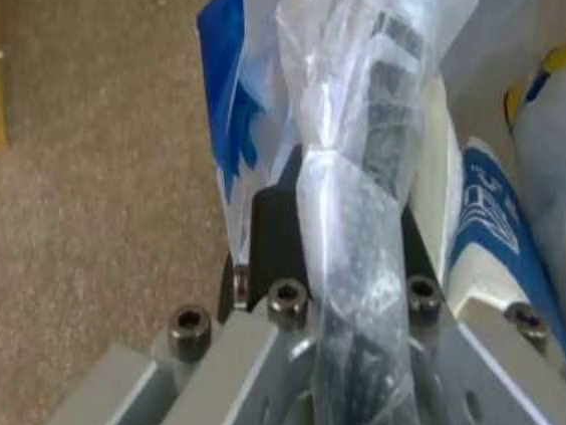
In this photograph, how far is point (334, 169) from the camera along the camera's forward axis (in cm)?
10.9

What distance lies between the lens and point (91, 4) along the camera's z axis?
44.7cm

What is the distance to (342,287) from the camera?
0.101m

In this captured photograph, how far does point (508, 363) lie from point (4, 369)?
0.371m

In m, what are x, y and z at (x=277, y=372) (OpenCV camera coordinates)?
(-0.001, 0.022, 0.090)

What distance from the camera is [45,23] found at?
431mm

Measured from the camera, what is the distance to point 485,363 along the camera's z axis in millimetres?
82

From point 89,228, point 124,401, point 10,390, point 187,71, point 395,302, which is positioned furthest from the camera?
point 187,71

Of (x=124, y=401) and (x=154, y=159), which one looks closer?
(x=124, y=401)

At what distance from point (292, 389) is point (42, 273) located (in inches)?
13.38

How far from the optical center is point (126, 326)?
386 mm

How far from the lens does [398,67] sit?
4.49 inches

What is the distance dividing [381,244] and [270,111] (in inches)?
2.35

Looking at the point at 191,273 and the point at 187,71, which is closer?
the point at 191,273

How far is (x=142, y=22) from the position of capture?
0.456 m

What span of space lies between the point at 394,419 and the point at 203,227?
339 millimetres

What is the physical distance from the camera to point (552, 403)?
0.075 m

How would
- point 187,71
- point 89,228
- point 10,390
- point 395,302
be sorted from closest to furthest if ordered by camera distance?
point 395,302, point 10,390, point 89,228, point 187,71

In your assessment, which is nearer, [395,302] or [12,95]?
[395,302]

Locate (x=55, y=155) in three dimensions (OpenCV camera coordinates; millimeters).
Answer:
(-191, -36, 404)

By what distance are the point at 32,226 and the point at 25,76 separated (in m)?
0.104

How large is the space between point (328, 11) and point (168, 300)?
31.4 cm

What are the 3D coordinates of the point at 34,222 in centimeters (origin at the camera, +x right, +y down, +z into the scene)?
(-19.9, 0.6, 38.6)
